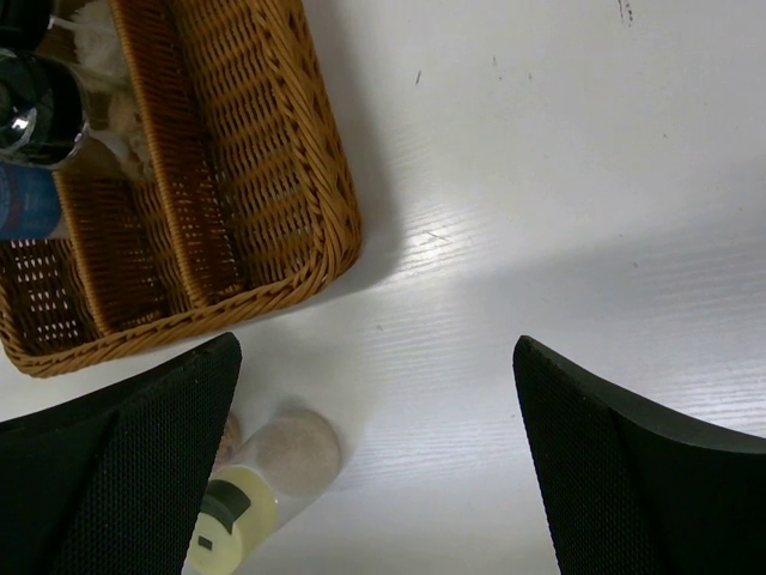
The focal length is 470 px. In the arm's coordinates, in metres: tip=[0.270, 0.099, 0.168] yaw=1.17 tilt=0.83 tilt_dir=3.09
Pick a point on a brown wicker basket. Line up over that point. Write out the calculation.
Brown wicker basket: pixel (245, 227)
Spot straight below the gripper: (473, 291)
Gap right in the image ~ -0.159 m
Gap up in the image ~ 0.040 m
Image right, in the arm's axes = (cos(yaw), sin(yaw)) = (cos(1.17), sin(1.17)) = (0.390, 0.921)
Image up, in the arm's axes = (-sin(yaw), cos(yaw)) = (-0.921, 0.390)
Move = gap right * image right + gap up * image up = -0.159 * (0.390, 0.921) + 0.040 * (-0.921, 0.390) = (-0.099, -0.131) m
Target = tip + move = (0.270, 0.099) + (-0.099, -0.131) = (0.171, -0.032) m
Distance to move = sqrt((-0.099)**2 + (-0.131)**2) = 0.164 m
Lined up already (within 0.02 m)? 0.164 >= 0.02, so no
